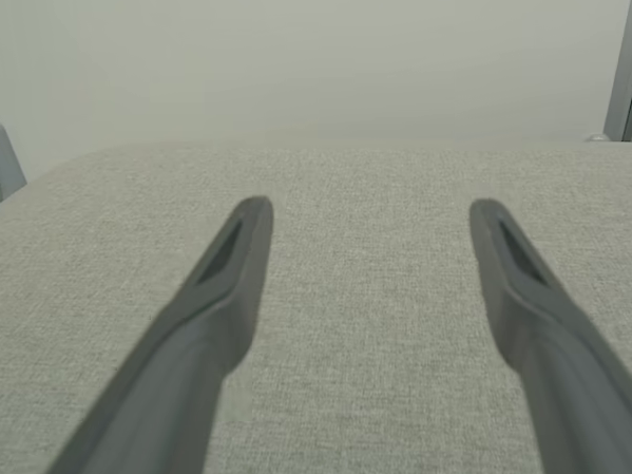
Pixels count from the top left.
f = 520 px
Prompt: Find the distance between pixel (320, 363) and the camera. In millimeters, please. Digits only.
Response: 246

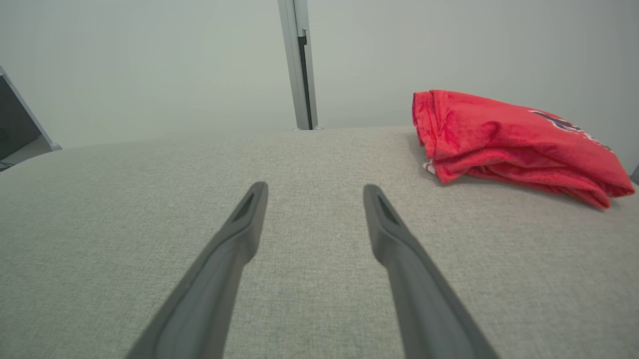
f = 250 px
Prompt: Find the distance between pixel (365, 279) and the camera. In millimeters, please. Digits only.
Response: 184

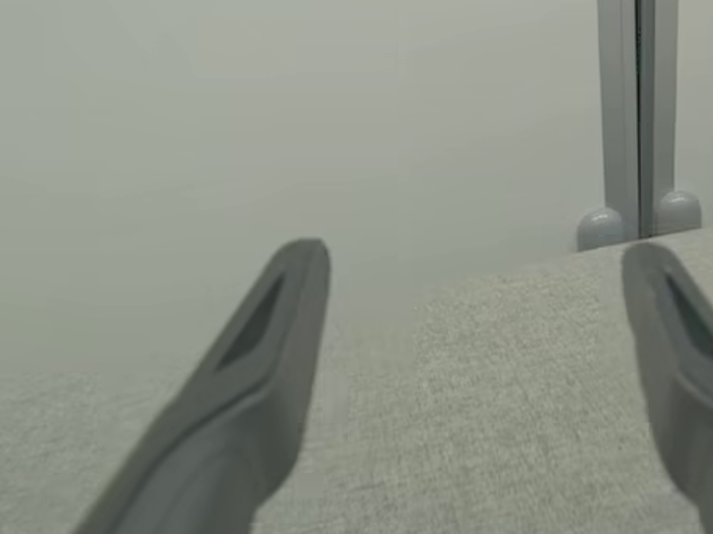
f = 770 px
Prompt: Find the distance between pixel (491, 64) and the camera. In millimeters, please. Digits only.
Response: 556

